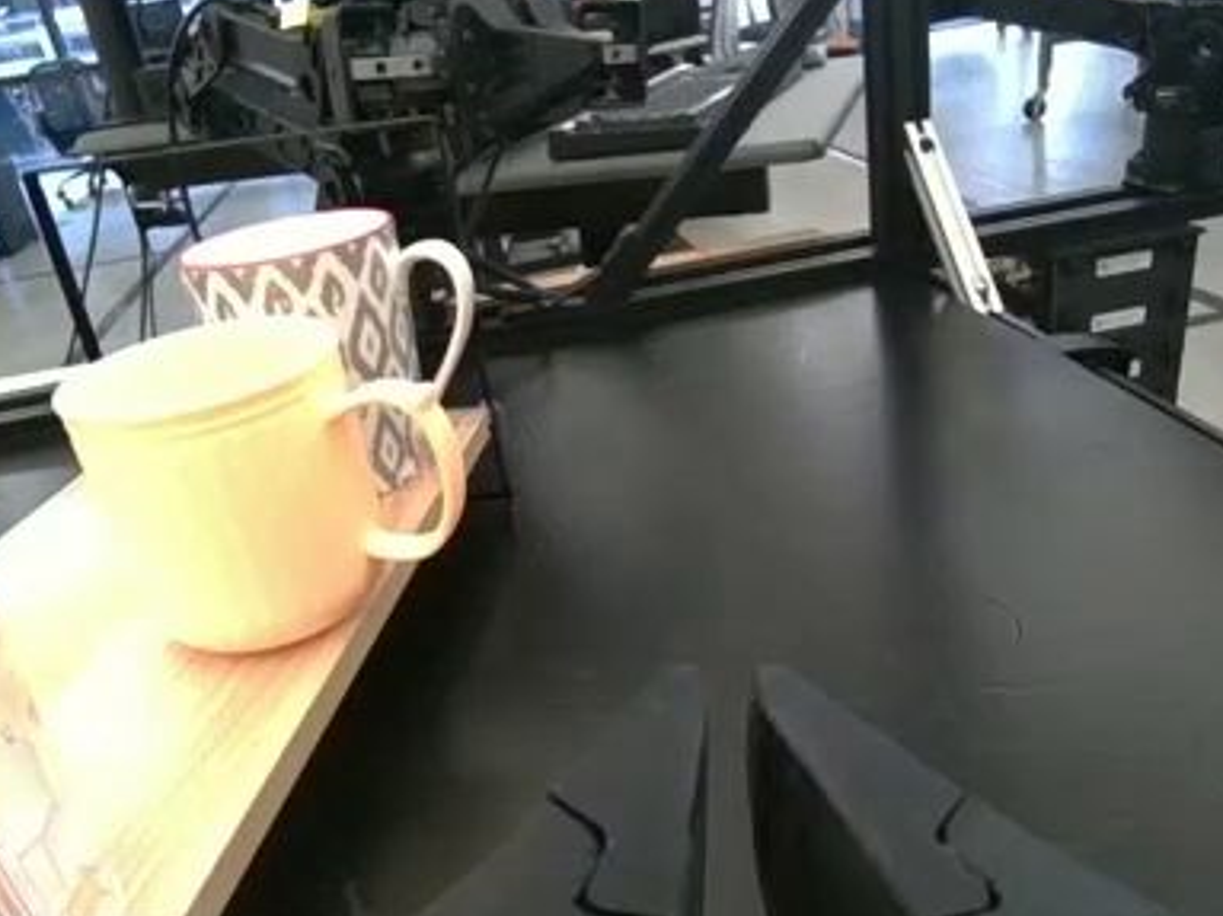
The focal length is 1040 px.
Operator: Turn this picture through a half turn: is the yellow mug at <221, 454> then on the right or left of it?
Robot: right
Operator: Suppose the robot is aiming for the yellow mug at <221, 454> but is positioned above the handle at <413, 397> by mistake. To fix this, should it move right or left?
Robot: left
